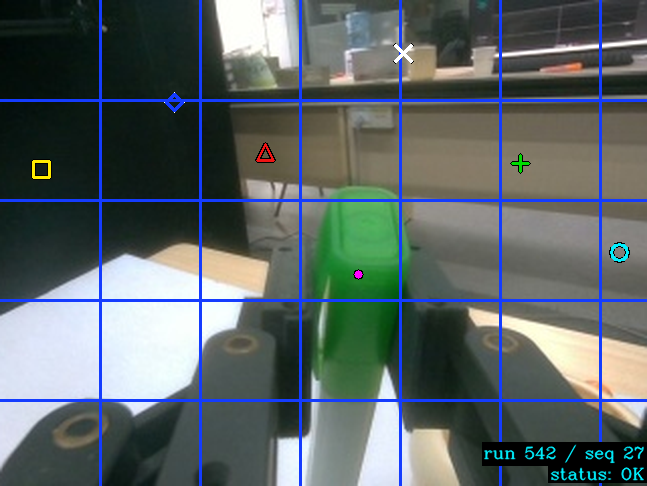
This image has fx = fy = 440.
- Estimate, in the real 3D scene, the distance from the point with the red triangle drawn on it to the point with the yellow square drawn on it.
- 1.07 m
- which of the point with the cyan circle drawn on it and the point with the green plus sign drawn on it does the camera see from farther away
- The point with the cyan circle drawn on it
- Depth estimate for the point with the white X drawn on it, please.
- 1.71 m
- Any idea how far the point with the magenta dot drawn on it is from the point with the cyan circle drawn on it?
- 2.18 m
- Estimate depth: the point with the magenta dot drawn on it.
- 0.08 m
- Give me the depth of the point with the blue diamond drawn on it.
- 1.34 m
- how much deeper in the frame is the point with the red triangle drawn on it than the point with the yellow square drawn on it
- 0.95 m
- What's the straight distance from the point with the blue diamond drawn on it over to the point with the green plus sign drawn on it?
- 1.12 m
